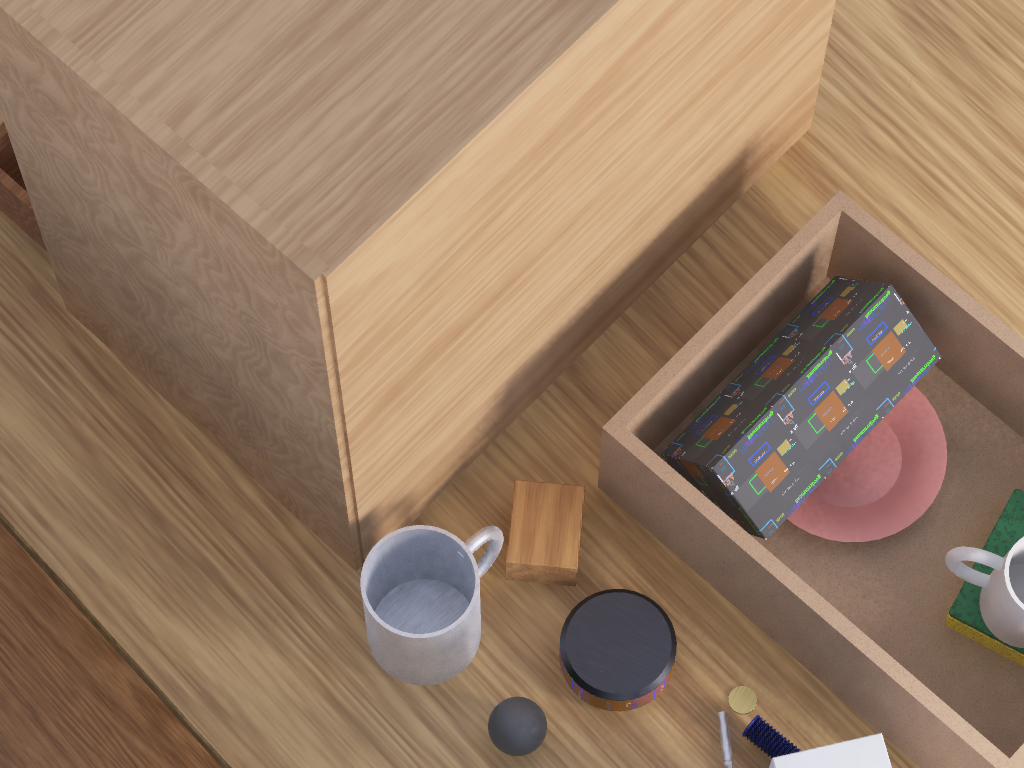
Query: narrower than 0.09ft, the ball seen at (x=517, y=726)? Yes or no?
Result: No
